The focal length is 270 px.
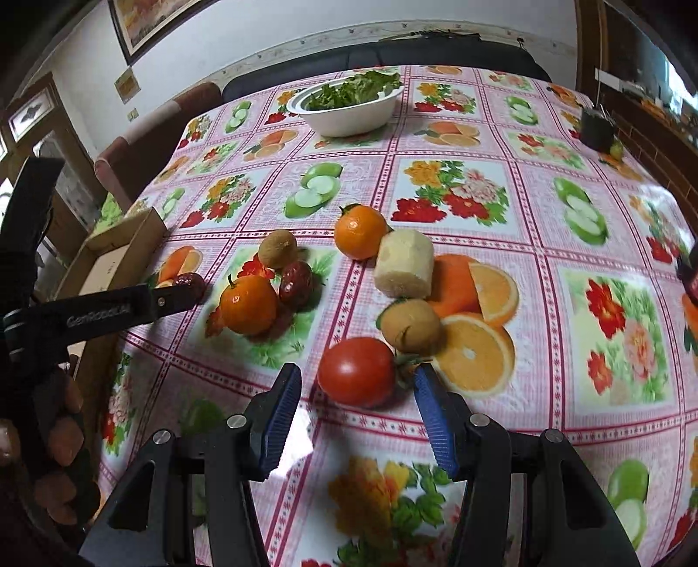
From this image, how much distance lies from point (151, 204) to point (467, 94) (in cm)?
53.5

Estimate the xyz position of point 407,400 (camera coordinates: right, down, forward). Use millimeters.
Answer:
(24, 48, 120)

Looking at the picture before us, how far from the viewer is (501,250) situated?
15.8cm

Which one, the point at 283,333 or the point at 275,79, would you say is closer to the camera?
the point at 283,333

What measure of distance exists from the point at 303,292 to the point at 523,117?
398mm

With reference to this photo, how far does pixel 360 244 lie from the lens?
0.156 m

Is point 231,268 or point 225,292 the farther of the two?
point 231,268

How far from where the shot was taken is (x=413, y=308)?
0.399 feet

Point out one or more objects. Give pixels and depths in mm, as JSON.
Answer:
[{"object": "brown kiwi-like fruit", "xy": [412, 325], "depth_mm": 118}, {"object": "red tomato", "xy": [356, 377], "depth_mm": 106}, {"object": "date", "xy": [295, 281], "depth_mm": 154}, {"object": "orange tangerine", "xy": [360, 231], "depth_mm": 153}]

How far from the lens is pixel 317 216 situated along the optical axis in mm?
208

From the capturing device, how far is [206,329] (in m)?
0.167

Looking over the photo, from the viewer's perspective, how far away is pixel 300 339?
0.491 feet

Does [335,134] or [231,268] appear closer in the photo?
[231,268]

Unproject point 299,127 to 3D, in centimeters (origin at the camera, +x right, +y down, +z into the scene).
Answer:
(-8.5, -25.9, 33.7)

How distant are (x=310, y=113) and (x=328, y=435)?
29.6cm

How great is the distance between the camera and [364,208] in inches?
6.19

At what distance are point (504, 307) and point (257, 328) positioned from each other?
14.1 cm

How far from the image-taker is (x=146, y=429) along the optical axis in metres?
0.128
